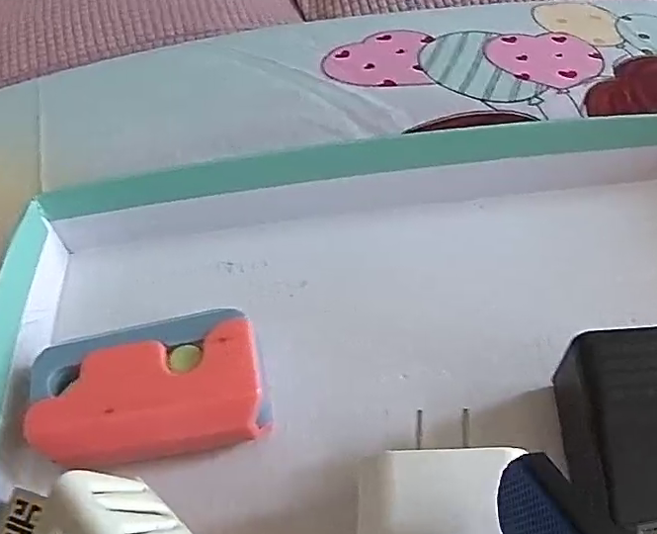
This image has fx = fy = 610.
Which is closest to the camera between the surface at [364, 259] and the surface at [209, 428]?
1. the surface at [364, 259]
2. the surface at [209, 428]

2. the surface at [209, 428]

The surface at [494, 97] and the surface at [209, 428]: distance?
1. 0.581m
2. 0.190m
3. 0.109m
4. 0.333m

2. 0.190m

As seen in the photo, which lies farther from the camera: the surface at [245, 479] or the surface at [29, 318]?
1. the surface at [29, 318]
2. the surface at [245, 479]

1. the surface at [29, 318]

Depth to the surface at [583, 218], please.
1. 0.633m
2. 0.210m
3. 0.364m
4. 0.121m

2. 0.210m

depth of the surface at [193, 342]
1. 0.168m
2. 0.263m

1. 0.168m

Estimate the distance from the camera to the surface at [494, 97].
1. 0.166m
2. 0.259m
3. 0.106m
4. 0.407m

2. 0.259m

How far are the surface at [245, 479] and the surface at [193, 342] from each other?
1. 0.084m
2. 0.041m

2. 0.041m

